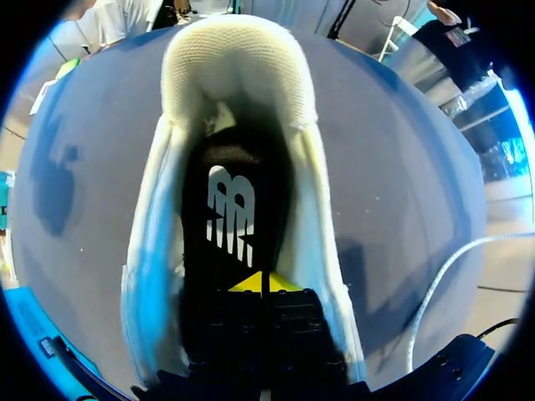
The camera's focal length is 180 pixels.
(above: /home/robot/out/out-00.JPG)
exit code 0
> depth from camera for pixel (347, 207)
15.2 cm
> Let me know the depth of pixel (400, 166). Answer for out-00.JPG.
16.8 cm
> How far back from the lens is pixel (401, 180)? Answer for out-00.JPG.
16.5 cm
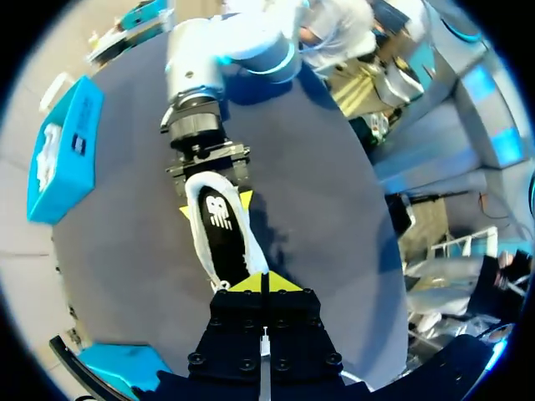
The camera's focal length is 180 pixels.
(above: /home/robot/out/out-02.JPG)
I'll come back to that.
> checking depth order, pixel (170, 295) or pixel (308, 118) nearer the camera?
pixel (170, 295)
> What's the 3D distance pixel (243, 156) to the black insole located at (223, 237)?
12.5 cm
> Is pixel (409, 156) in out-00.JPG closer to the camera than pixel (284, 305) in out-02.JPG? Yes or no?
no
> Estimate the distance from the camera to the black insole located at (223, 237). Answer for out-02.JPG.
26.1 cm
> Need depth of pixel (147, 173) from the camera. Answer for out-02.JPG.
30.3 cm
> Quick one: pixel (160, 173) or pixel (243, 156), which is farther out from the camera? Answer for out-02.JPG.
pixel (160, 173)
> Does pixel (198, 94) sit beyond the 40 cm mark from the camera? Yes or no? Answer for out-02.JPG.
no
